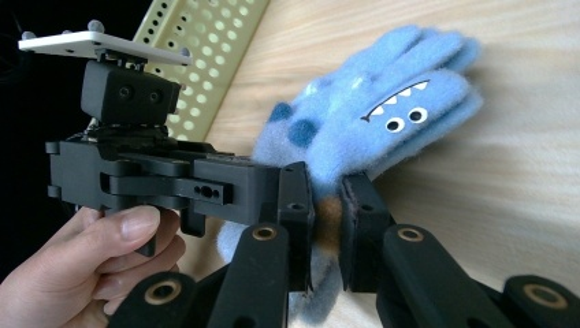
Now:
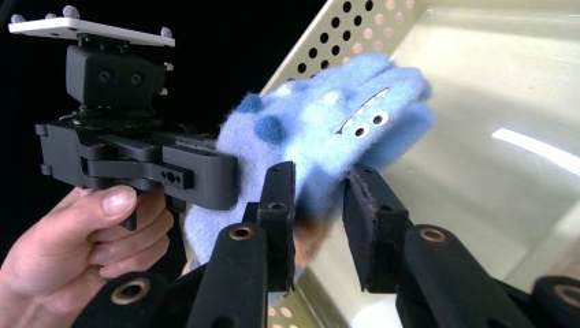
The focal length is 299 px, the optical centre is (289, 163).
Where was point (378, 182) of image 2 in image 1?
on the gripper
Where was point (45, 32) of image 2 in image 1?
moved
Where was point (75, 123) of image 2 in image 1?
moved
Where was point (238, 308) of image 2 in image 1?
on the gripper
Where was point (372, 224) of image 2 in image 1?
on the gripper
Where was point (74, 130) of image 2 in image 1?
moved
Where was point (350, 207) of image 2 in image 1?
on the gripper
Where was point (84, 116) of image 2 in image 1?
moved
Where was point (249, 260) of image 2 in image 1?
on the gripper
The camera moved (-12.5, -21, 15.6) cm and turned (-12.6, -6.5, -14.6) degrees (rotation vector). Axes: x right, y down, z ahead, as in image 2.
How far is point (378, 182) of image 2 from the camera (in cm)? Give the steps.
Match in image 1: it moves with the camera, so can't triangulate
Depth by eye: about 8.7 cm
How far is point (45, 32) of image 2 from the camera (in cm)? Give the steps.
Match in image 1: it moved, so can't triangulate
Depth by eye: about 17.0 cm
